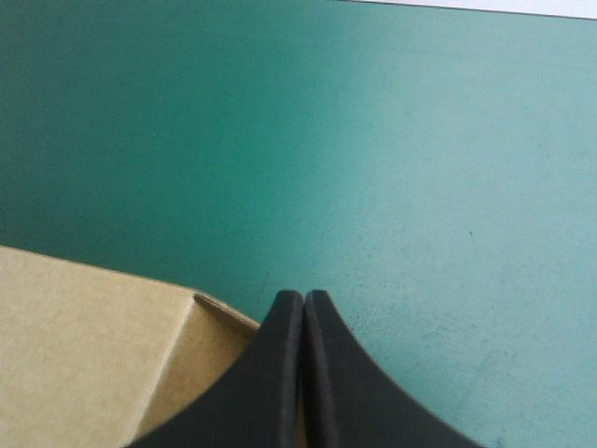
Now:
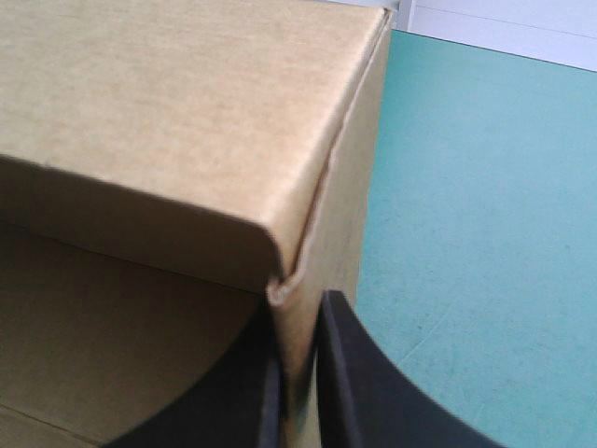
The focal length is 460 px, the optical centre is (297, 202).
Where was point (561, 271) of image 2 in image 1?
[457, 264]
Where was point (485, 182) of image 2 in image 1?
[398, 183]
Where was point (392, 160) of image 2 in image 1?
[320, 173]
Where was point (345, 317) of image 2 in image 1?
on the gripper
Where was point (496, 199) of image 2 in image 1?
[407, 200]
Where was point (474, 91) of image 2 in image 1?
[391, 70]
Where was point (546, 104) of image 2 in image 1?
[459, 69]
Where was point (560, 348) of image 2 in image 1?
[451, 335]
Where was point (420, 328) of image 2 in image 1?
hidden
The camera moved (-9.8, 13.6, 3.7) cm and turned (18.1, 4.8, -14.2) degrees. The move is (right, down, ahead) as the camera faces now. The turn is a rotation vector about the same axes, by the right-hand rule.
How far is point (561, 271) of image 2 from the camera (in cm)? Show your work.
Same point in image 1: (457, 264)
Lens distortion: small
Corrected for the turn = (457, 264) rotated by (-18.1, -4.8, 14.2) degrees = (390, 457)
Shift in y = 457 - 271 = 186 px
Pixels from centre = 457 - 202 = 255 px
Depth = (focal length × move down - pixels from centre × move ahead) / shift = (460 × 13.6 - 255 × 3.7) / 186 = (6256 - 943.5) / 186 = 5312.5 / 186 = 28.6 cm
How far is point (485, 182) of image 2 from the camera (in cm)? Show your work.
Same point in image 1: (398, 183)
Lens distortion: small
Corrected for the turn = (398, 183) rotated by (-18.1, -4.8, 14.2) degrees = (345, 351)
Shift in y = 351 - 182 = 169 px
Pixels from centre = 351 - 202 = 149 px
Depth = (focal length × move down - pixels from centre × move ahead) / shift = (460 × 13.6 - 149 × 3.7) / 169 = (6256 - 551.3) / 169 = 5704.7 / 169 = 33.8 cm
